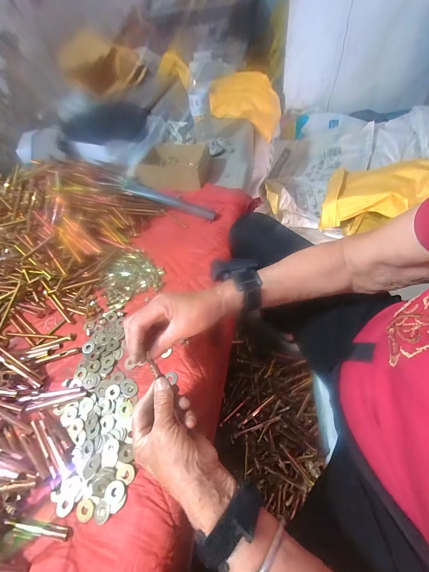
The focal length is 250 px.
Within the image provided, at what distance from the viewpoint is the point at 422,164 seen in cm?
98.0

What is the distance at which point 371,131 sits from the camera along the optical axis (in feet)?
4.213

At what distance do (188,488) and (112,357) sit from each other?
24.1 centimetres

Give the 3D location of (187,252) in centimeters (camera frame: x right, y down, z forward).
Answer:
(-5.8, -7.2, 53.3)

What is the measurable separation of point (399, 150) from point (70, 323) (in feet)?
5.446

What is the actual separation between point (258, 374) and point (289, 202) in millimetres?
866

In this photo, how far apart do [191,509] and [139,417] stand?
0.104 m

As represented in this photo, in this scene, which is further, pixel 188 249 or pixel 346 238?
pixel 188 249

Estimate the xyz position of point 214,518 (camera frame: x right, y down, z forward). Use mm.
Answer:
(-1, 201, 212)

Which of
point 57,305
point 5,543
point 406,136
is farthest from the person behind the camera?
point 406,136

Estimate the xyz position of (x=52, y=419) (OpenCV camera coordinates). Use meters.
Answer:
(-0.236, 0.195, 0.357)

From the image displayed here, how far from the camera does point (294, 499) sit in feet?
1.756

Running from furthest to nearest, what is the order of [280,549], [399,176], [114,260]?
[399,176] > [114,260] > [280,549]

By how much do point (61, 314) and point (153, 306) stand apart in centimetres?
28.3

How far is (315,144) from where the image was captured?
146.5 cm

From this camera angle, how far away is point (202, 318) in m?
0.308

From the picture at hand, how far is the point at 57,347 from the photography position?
432 mm

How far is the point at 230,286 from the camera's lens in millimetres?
330

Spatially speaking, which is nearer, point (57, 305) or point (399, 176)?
point (57, 305)

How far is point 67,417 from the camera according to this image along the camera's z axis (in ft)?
1.152

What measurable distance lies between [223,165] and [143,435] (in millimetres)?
743

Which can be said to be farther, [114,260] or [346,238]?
[114,260]

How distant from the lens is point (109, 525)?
0.898 ft
